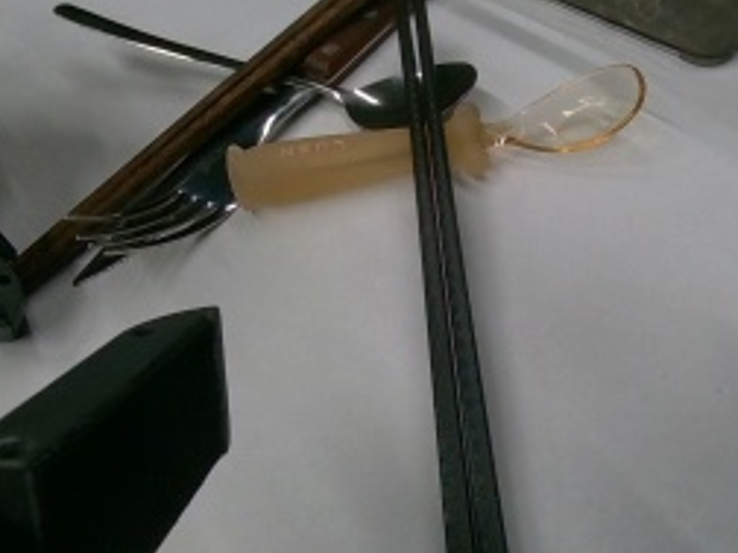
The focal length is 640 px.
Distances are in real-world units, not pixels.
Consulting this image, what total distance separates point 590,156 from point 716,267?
55 millimetres

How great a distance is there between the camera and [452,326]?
0.521 feet

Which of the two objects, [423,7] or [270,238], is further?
[423,7]

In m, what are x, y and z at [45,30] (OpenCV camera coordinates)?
(-0.154, -0.119, 0.334)

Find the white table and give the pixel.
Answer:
(721, 370)

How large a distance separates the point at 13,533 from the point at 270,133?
18.4cm

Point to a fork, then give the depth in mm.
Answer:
(171, 206), 214 mm

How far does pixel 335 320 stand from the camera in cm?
17.4

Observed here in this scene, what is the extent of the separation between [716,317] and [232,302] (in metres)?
0.129

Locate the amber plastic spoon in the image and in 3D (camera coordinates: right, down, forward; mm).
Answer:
[355,162], at (-3, -35, 196)

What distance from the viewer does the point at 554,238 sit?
0.567ft

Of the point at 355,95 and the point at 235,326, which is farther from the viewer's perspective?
the point at 355,95

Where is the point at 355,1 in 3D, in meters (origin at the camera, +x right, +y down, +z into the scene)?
(-0.004, -0.111, 0.260)

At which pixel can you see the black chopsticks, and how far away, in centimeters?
[452, 294], 16.4 centimeters

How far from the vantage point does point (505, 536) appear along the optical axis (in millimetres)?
126

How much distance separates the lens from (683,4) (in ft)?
0.642

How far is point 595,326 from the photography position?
0.497 feet

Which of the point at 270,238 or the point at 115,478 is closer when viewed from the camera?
the point at 115,478

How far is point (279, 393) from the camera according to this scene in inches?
6.42

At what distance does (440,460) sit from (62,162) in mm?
191

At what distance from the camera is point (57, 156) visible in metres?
0.258
